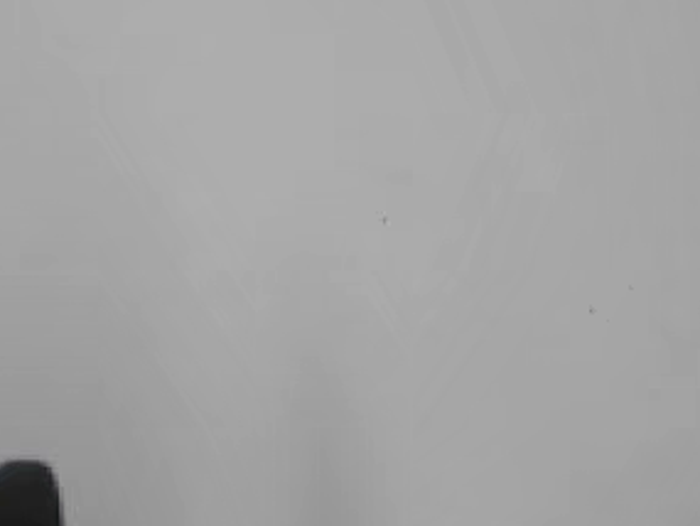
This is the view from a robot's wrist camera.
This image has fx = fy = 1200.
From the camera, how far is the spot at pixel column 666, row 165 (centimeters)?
49.2
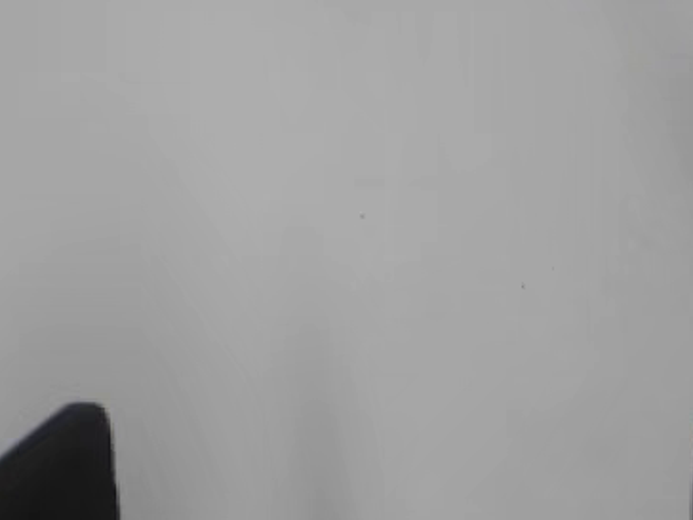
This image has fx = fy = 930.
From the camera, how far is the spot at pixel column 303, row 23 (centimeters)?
56.3
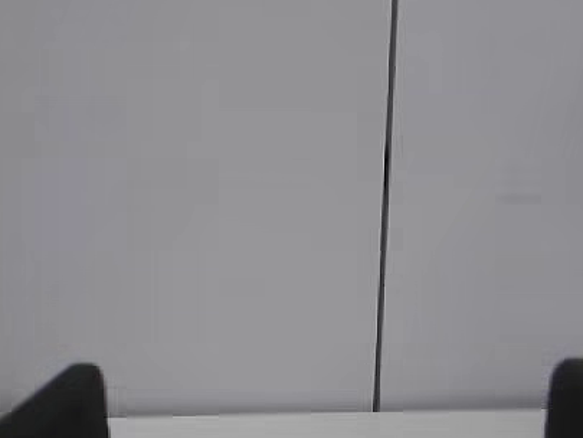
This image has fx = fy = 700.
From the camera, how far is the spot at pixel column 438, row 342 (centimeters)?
69.3
